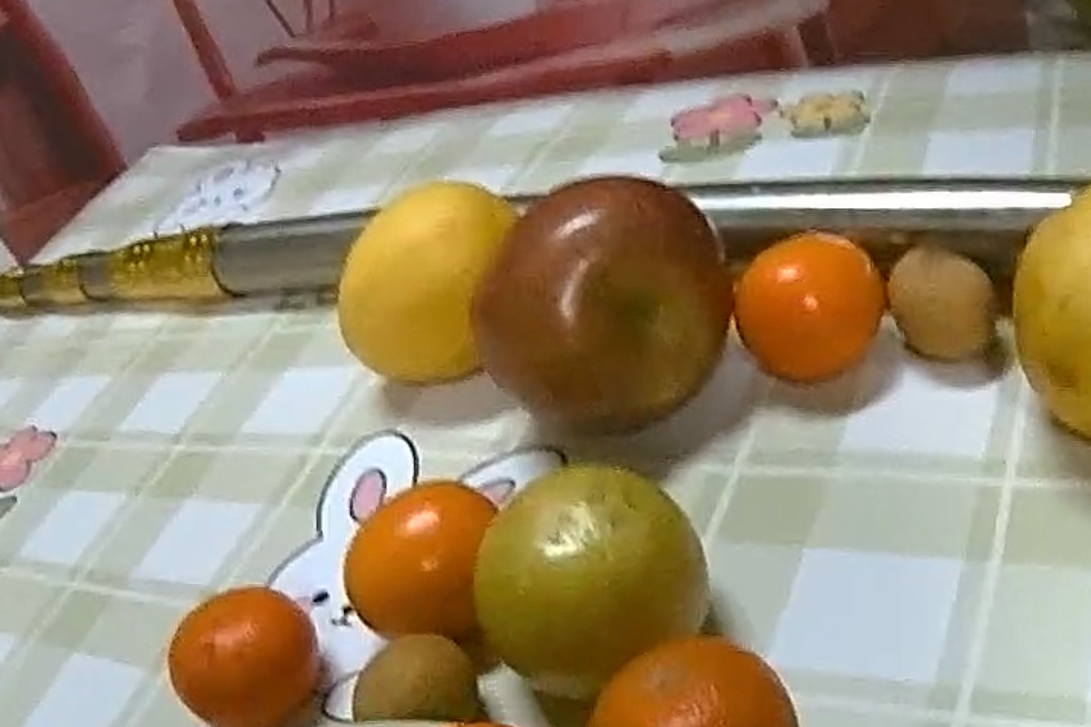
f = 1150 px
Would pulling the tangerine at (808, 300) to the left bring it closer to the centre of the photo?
yes
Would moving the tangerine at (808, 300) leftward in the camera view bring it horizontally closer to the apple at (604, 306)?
yes
